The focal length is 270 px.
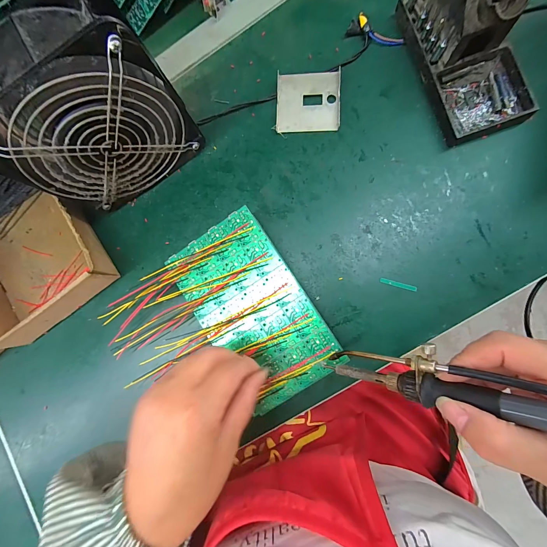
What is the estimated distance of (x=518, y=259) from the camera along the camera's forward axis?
262 mm

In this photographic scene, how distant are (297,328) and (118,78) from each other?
9.60 inches

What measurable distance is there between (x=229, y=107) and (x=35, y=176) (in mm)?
206

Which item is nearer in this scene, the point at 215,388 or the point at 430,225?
the point at 215,388

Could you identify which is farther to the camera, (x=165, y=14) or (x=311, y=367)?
(x=165, y=14)

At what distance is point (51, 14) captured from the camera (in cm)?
18.4

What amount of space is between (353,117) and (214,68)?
17.7cm

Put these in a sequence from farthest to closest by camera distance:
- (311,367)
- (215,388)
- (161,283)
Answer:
1. (161,283)
2. (311,367)
3. (215,388)

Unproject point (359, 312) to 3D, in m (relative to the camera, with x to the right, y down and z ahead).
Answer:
(0.089, 0.041, 0.278)

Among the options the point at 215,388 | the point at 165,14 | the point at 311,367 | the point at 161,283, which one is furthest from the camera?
the point at 165,14

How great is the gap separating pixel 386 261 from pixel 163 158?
259 mm

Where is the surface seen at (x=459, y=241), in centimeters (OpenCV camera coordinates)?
(18.6, -3.3, 27.0)

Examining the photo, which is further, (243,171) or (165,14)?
(165,14)

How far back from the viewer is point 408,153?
28.1 cm

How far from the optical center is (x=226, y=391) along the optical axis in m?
0.18

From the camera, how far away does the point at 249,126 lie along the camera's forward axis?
1.023 ft

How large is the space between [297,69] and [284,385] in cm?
34.2

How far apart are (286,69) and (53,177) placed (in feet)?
0.87

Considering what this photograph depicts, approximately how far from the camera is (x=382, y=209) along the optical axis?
280mm

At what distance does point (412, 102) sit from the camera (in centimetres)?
28.7

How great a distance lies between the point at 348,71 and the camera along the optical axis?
0.978 ft

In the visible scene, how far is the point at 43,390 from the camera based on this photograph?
325 millimetres

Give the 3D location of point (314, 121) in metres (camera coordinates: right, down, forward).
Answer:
(0.045, -0.168, 0.298)
